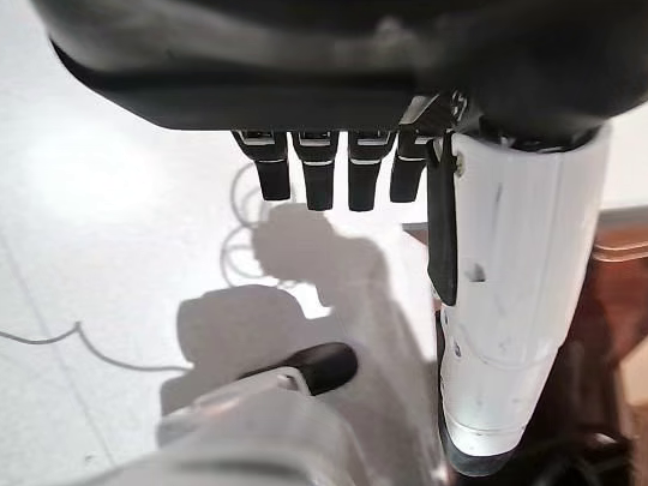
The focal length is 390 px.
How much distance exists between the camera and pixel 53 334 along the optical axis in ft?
1.89

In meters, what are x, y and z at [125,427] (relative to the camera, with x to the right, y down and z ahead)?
(-0.280, 0.261, 0.574)

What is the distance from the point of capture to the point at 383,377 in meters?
0.62

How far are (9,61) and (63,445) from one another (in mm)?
563

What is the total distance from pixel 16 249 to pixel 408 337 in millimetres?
595

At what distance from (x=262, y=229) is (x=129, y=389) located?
0.29 m

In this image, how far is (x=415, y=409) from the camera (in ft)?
2.04

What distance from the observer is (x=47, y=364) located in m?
0.57

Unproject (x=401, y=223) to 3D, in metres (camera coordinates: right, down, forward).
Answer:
(0.128, -0.032, 0.636)

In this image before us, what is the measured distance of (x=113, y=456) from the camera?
57.0 centimetres

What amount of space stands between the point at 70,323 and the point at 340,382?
39.7cm

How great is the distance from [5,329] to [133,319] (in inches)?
6.71

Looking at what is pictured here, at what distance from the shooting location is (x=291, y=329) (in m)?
0.60

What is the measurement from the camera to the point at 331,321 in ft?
2.01

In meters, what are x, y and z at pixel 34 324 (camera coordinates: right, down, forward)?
(-0.408, 0.115, 0.575)

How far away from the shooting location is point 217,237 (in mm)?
603

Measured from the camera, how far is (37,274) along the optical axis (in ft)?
1.90

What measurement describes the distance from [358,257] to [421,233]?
114 millimetres
